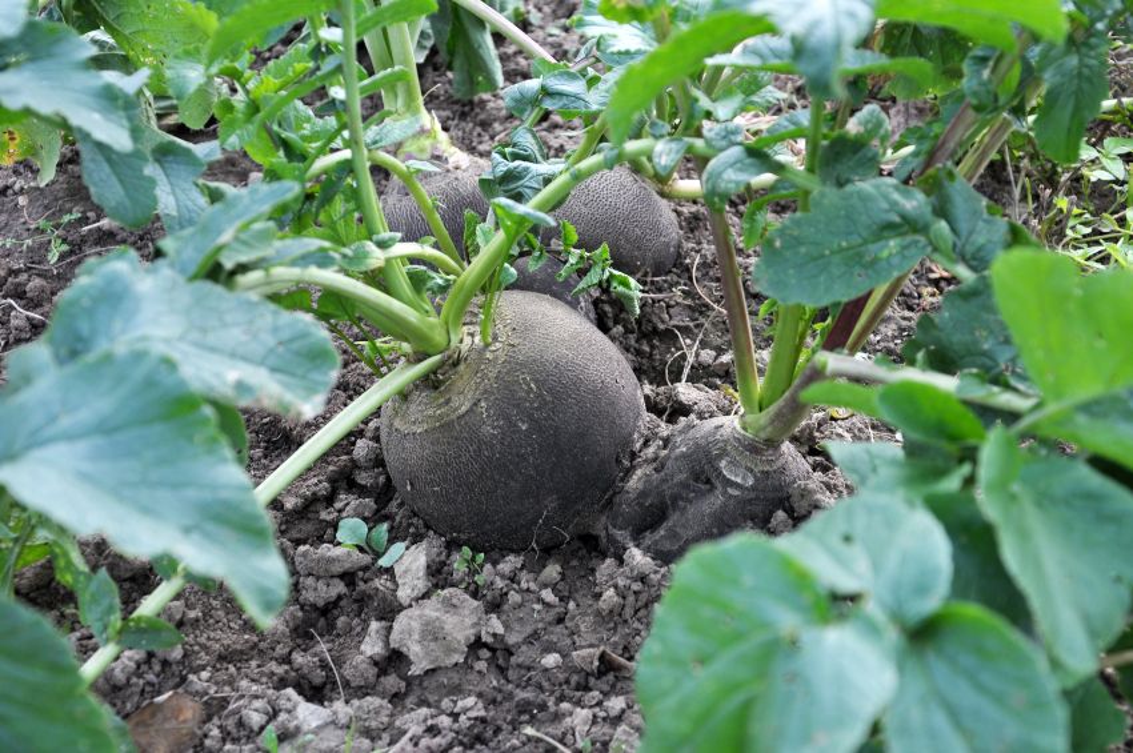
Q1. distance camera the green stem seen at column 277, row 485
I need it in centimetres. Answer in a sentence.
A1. The green stem seen at column 277, row 485 appears at a camera distance of 48.1 centimetres.

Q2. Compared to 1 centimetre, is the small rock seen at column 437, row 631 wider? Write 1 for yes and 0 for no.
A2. 1

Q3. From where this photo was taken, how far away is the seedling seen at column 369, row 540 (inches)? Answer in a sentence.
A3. From the lens, the seedling seen at column 369, row 540 is about 23.9 inches away.

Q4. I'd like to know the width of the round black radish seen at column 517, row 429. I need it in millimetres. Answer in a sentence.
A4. The physical width of the round black radish seen at column 517, row 429 comes out to 101 millimetres.

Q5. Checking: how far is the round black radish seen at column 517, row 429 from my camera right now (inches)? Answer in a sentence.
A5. From where the picture was taken, the round black radish seen at column 517, row 429 is about 22.6 inches away.

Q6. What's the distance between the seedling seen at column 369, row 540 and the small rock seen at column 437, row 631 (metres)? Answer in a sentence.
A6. The 3D distance between the seedling seen at column 369, row 540 and the small rock seen at column 437, row 631 comes to 0.065 metres.

